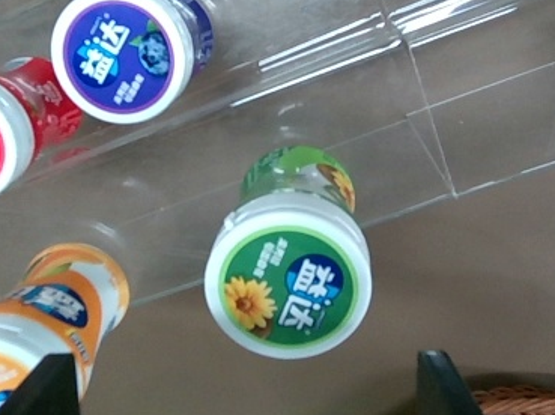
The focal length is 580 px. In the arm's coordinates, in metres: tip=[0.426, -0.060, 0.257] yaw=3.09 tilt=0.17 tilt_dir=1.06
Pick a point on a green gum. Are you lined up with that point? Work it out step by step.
Green gum: pixel (291, 265)
Going straight down, the gripper lands at: (268, 291)
Offset right in the picture ~ 0.008 m
Offset up in the picture ~ 0.009 m
Picture right, in the arm's axes = (cos(yaw), sin(yaw)) = (cos(3.09), sin(3.09)) = (-0.999, 0.052)
Picture up, in the arm's axes = (-sin(yaw), cos(yaw)) = (-0.052, -0.999)
Move = offset right * picture right + offset up * picture up = 0.008 * (-0.999, 0.052) + 0.009 * (-0.052, -0.999) = (-0.008, -0.009) m
New position = tip + move = (0.426, -0.060) + (-0.008, -0.009) = (0.418, -0.069) m
Distance to move = sqrt((-0.008)**2 + (-0.009)**2) = 0.012 m
Lined up (within 0.02 m)? 0.012 < 0.02, so yes
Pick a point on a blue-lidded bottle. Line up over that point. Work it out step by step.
Blue-lidded bottle: pixel (127, 50)
Going straight down, the gripper lands at: (268, 291)
Offset right in the picture ~ -0.060 m
Offset up in the picture ~ 0.074 m
Picture right, in the arm's axes = (cos(yaw), sin(yaw)) = (cos(3.09), sin(3.09)) = (-0.999, 0.052)
Picture up, in the arm's axes = (-sin(yaw), cos(yaw)) = (-0.052, -0.999)
Move = offset right * picture right + offset up * picture up = -0.060 * (-0.999, 0.052) + 0.074 * (-0.052, -0.999) = (0.056, -0.077) m
New position = tip + move = (0.426, -0.060) + (0.056, -0.077) = (0.482, -0.137) m
Distance to move = sqrt(0.056**2 + (-0.077)**2) = 0.095 m
Lined up already (within 0.02 m)? 0.095 >= 0.02, so no
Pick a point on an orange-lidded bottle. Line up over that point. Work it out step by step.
Orange-lidded bottle: pixel (12, 355)
Going straight down, the gripper lands at: (268, 291)
Offset right in the picture ~ -0.091 m
Offset up in the picture ~ -0.026 m
Picture right, in the arm's axes = (cos(yaw), sin(yaw)) = (cos(3.09), sin(3.09)) = (-0.999, 0.052)
Picture up, in the arm's axes = (-sin(yaw), cos(yaw)) = (-0.052, -0.999)
Move = offset right * picture right + offset up * picture up = -0.091 * (-0.999, 0.052) + (-0.026) * (-0.052, -0.999) = (0.092, 0.021) m
New position = tip + move = (0.426, -0.060) + (0.092, 0.021) = (0.518, -0.039) m
Distance to move = sqrt(0.092**2 + 0.021**2) = 0.094 m
Lined up already (within 0.02 m)? 0.094 >= 0.02, so no
